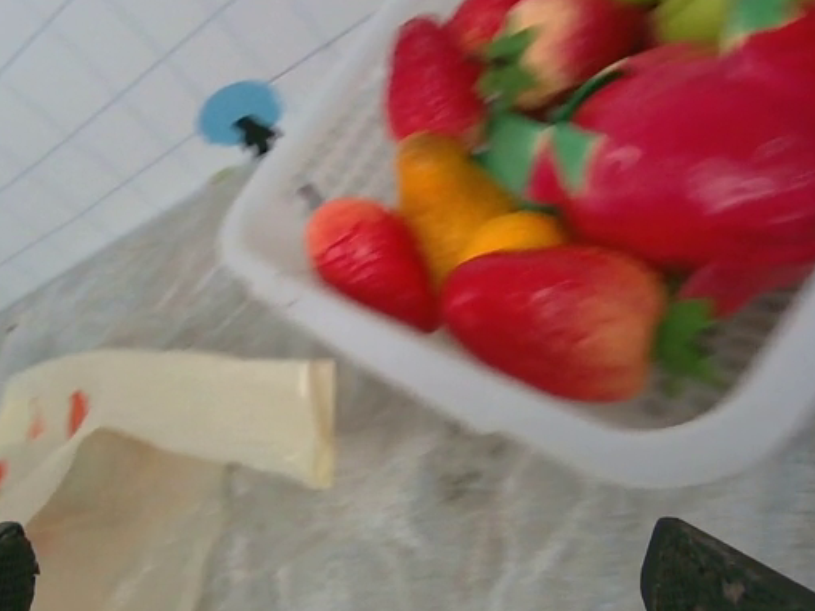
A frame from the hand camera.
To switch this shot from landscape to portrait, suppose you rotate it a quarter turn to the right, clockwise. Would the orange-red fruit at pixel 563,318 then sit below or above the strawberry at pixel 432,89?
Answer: below
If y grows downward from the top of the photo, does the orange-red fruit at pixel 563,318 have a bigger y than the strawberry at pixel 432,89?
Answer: yes
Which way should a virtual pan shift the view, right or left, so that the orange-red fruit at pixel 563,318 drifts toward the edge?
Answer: left
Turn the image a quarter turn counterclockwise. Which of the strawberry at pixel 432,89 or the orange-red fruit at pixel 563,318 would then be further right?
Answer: the orange-red fruit
